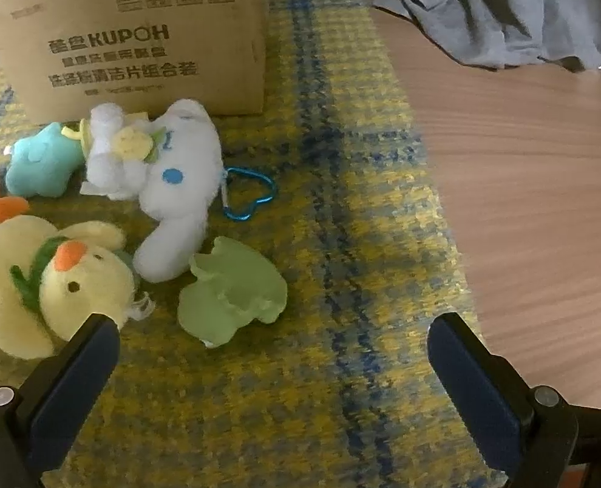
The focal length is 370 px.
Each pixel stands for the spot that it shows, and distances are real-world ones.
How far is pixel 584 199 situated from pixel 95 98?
0.46 meters

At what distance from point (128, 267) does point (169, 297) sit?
1.38 inches

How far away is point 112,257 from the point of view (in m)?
0.19

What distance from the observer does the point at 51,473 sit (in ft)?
0.52

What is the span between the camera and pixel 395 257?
0.794 ft

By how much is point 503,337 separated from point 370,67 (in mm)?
278

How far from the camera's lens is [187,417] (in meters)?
0.19

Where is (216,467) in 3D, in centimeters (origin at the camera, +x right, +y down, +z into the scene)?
(-4.3, 12.4, 17.6)

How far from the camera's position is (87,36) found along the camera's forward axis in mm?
211

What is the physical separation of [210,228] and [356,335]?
4.63 inches

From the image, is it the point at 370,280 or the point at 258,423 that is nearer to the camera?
the point at 258,423

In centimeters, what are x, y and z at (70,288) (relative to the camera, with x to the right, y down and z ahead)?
(-11.5, 2.5, 16.2)

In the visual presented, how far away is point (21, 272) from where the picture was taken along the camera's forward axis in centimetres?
15.6

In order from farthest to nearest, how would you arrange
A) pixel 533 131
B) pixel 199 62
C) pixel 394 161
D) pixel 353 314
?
pixel 533 131
pixel 394 161
pixel 199 62
pixel 353 314

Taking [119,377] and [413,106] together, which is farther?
[413,106]

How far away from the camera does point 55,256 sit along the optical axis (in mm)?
165

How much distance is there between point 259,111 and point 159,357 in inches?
8.12

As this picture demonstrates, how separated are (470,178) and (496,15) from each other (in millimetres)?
245

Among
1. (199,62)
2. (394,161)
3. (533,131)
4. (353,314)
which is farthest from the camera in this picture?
(533,131)

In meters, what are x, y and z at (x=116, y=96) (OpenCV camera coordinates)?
(-0.153, -0.121, 0.267)

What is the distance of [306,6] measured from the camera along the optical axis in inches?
16.04

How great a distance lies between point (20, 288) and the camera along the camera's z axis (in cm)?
15.6
